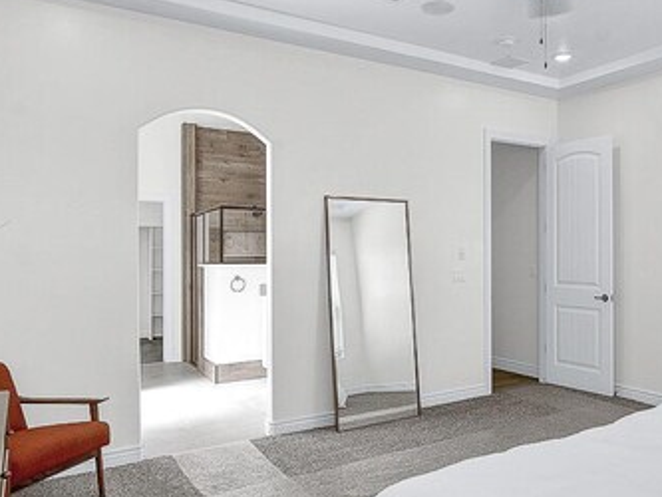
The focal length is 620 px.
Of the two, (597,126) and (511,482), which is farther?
(597,126)

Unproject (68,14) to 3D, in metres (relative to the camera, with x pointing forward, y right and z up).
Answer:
(3.83, -1.47, 1.34)

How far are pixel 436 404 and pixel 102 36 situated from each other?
11.6 feet

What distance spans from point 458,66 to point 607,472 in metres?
3.69

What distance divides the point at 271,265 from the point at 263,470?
137cm

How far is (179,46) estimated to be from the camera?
13.5 feet

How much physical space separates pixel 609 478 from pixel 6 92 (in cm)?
357

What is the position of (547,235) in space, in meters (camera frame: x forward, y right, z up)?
(5.52, 2.04, 0.12)

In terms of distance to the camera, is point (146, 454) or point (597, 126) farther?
point (597, 126)

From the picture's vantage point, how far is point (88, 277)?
3.88m

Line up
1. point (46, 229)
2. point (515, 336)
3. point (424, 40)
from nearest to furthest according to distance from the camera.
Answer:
point (46, 229)
point (424, 40)
point (515, 336)

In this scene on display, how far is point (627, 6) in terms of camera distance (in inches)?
145

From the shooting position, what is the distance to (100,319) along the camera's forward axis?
12.8 feet

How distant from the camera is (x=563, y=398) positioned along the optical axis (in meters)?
5.02

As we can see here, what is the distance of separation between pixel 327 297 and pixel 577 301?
2.31 m

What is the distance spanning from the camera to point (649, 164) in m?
4.70

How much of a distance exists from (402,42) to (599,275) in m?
2.54

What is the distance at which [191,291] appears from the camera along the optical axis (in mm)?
7303

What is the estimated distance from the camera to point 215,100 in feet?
13.8

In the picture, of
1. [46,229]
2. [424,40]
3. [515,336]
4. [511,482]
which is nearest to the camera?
[511,482]

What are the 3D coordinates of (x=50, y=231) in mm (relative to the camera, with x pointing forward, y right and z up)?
(3798, -1545, 97)

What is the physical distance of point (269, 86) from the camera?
437cm

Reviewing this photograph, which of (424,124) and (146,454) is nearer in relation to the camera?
(146,454)
